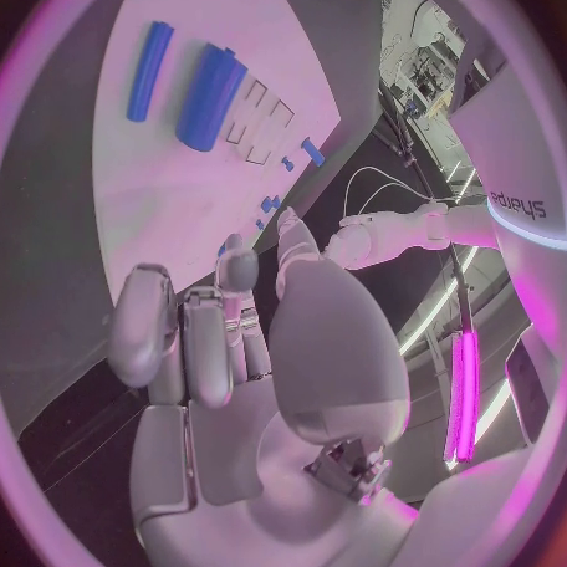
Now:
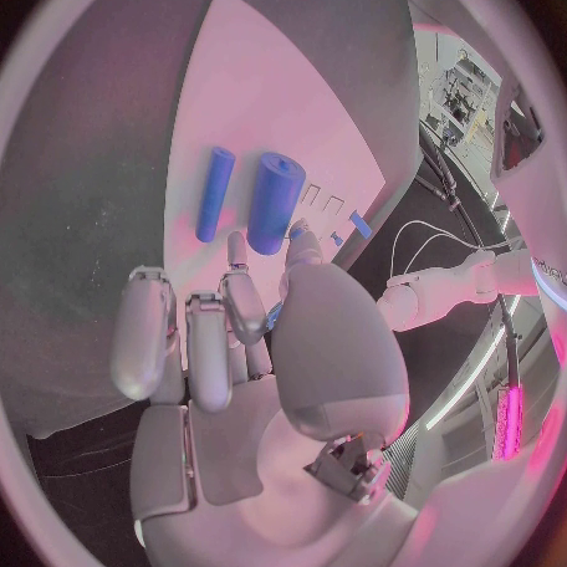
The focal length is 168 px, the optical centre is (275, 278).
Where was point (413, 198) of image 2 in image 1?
[370, 149]
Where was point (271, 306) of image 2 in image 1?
[220, 241]
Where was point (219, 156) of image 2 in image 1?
[159, 24]
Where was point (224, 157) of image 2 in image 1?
[163, 26]
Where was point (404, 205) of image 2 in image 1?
[360, 156]
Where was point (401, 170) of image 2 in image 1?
[358, 114]
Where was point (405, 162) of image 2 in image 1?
[363, 107]
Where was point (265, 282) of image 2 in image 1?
[210, 205]
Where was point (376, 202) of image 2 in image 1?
[330, 140]
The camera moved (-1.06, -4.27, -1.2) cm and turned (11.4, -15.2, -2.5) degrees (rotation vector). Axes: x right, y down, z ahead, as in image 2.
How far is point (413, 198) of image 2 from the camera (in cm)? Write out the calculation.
In image 1: (370, 149)
Lens distortion: too large to triangulate
Depth by eye ≈ 56.4 cm
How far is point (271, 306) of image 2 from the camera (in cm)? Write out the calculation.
In image 1: (220, 241)
Lens distortion: too large to triangulate
Depth by eye ≈ 35.1 cm
